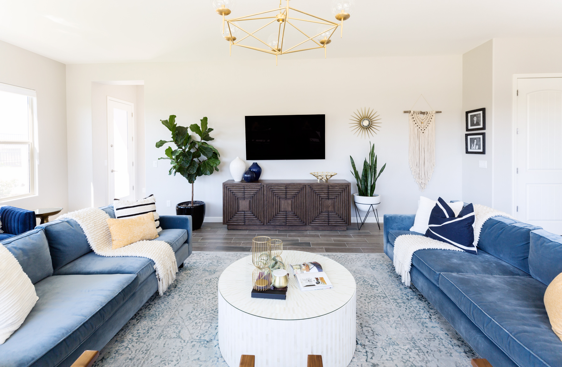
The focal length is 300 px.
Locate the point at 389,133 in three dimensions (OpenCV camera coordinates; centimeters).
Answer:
(180, -83, 492)

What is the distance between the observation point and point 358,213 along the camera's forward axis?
16.5 ft

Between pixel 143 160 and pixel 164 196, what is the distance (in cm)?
201

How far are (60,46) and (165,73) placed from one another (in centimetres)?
143

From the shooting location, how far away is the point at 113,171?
577 centimetres

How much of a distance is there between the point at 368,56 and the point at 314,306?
4383 millimetres

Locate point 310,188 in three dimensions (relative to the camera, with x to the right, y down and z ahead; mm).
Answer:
(453, 72, 4562)

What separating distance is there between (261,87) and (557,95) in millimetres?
4230

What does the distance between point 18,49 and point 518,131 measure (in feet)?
23.4

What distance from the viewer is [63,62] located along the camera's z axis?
494cm

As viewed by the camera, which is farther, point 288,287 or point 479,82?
point 479,82

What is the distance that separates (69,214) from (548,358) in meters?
3.10

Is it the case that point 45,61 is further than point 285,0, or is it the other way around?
point 45,61

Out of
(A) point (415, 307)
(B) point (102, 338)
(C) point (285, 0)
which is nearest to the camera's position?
(B) point (102, 338)

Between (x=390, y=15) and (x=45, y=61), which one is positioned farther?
(x=45, y=61)

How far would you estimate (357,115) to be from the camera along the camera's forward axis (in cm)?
493

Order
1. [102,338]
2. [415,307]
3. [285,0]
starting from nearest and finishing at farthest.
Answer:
1. [102,338]
2. [415,307]
3. [285,0]

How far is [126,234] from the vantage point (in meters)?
2.56

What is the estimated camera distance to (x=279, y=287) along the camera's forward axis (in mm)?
1790

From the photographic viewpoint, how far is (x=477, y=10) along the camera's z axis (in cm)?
323

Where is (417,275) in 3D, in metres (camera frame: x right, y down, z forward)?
(1.12, 0.75, 2.42)

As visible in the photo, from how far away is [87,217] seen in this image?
8.08 ft

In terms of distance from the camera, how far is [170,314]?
87.4 inches
